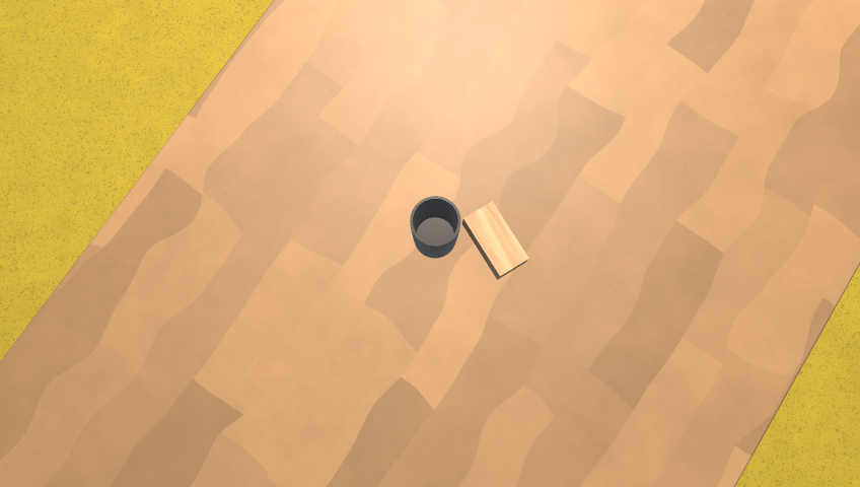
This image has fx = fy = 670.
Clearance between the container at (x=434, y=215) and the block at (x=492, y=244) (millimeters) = 8
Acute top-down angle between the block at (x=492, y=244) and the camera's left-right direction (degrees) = 59
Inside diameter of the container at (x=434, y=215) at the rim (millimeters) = 40
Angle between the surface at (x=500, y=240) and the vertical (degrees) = 90
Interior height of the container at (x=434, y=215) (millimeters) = 76
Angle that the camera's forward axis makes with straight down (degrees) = 10
